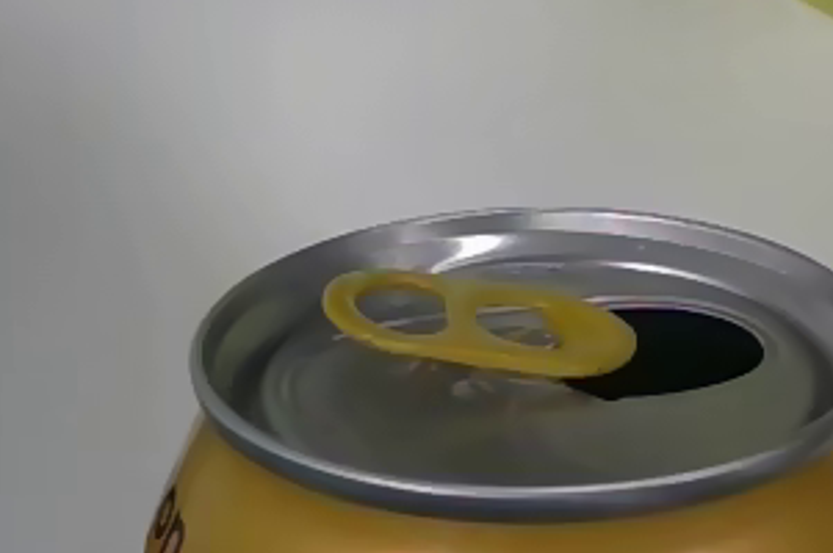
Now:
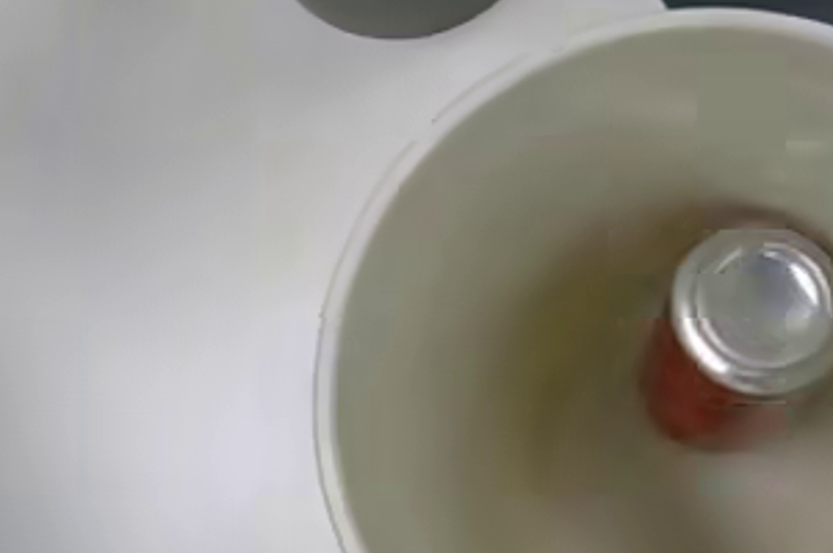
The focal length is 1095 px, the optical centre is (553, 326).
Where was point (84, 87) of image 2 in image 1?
out of view
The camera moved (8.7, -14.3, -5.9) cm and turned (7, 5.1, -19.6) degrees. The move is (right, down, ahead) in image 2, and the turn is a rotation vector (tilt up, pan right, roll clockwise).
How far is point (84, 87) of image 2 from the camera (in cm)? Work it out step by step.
In image 1: out of view, so can't triangulate
Depth by eye ≈ 58.8 cm
